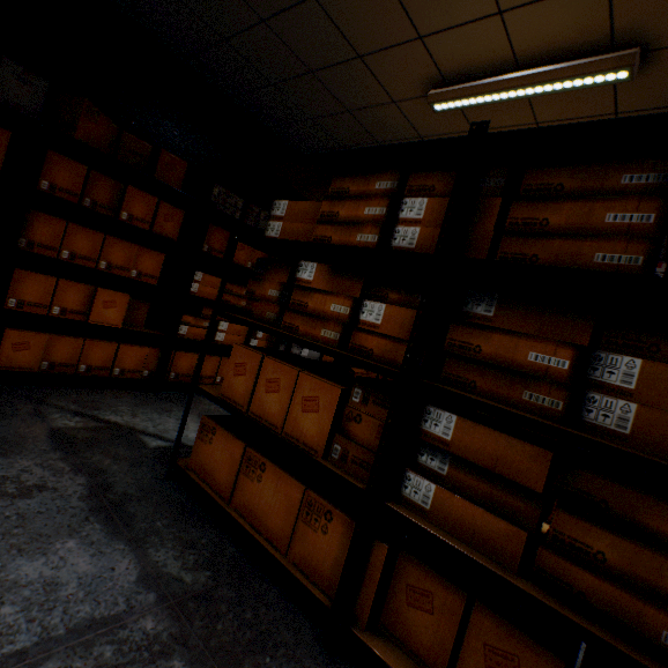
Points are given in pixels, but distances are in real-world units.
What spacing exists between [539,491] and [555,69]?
2.45 meters

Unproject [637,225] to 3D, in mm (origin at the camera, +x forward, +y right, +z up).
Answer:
(946, 801, 285)

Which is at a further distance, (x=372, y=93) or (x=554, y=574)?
(x=372, y=93)

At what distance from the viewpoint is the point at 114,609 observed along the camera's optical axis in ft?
3.90

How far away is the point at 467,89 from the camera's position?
2.51 metres

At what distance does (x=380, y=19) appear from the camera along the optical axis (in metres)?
2.26

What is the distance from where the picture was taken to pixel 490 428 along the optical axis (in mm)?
1081

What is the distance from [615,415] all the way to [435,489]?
545mm

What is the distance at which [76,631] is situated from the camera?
1091 mm

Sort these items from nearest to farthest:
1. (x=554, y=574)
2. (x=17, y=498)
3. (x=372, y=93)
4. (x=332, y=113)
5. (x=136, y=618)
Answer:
1. (x=554, y=574)
2. (x=136, y=618)
3. (x=17, y=498)
4. (x=372, y=93)
5. (x=332, y=113)

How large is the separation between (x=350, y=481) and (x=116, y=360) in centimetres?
267

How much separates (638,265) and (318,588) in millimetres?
1444

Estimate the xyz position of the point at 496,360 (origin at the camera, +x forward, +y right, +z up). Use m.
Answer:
(1.14, 0.51, -0.08)

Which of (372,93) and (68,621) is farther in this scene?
(372,93)

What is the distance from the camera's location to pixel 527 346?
1091 mm

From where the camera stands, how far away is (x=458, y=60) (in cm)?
239

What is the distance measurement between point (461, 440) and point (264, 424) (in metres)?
0.88

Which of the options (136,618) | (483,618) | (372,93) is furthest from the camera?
(372,93)

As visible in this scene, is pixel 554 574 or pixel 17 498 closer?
pixel 554 574

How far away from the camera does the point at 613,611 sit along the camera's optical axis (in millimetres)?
862

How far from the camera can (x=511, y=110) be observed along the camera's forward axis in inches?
106

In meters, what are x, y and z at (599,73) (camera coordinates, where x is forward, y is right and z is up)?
(2.03, 1.51, 1.48)

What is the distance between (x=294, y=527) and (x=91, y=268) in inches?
99.2
